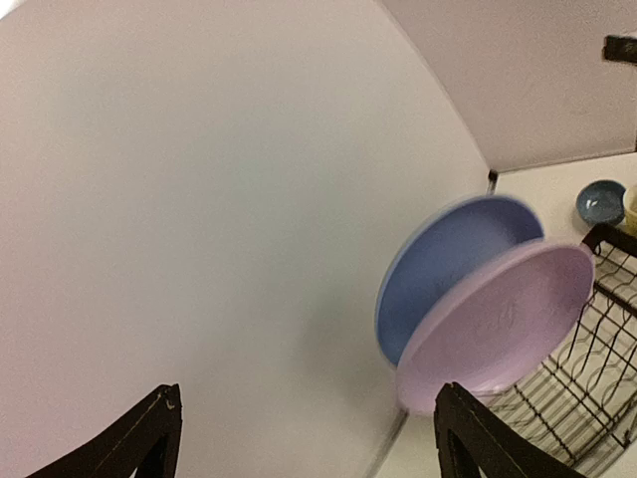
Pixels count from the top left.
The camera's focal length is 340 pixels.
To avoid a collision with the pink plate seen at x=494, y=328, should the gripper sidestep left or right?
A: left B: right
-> A: left
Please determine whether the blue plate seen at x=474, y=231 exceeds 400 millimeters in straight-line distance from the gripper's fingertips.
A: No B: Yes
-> A: No
